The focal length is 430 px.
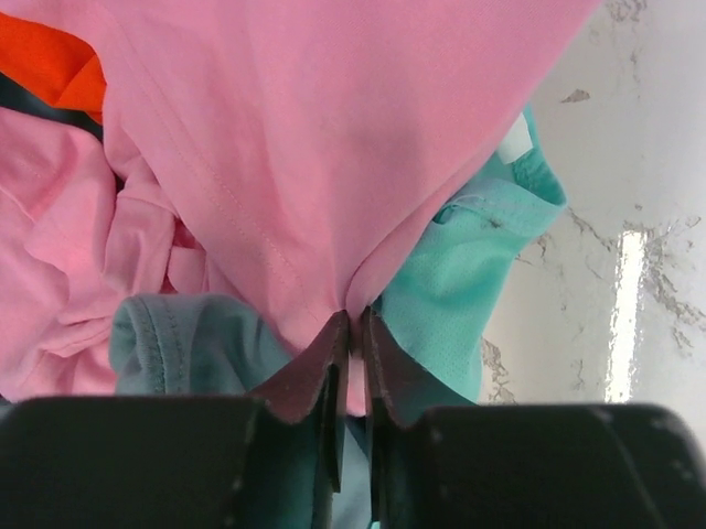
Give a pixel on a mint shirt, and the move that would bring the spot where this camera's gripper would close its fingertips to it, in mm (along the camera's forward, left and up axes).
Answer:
(474, 265), offset (10, -44, 19)

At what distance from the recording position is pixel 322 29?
13.3 centimetres

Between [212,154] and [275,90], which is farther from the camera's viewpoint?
[212,154]

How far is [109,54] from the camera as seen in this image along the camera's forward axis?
188 millimetres

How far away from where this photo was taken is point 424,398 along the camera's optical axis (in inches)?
3.02

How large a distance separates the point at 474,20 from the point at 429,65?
1.7 centimetres

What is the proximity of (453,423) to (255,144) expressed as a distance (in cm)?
15.7

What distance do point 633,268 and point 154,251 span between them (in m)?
0.229

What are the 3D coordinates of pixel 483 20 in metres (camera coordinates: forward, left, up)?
(0.122, -0.035, 0.070)

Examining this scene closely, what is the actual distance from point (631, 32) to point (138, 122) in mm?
221

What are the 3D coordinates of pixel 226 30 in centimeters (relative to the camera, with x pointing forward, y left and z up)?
(16.5, 5.1, 9.1)

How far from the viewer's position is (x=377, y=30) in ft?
0.420

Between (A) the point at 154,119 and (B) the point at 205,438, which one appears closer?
(B) the point at 205,438

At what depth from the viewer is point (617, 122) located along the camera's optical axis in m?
0.204

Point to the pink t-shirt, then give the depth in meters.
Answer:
[332,132], 0.140 meters

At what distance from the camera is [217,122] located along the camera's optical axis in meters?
0.170

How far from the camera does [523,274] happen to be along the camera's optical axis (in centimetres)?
23.4

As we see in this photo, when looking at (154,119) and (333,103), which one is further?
(154,119)

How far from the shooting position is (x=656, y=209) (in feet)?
0.688
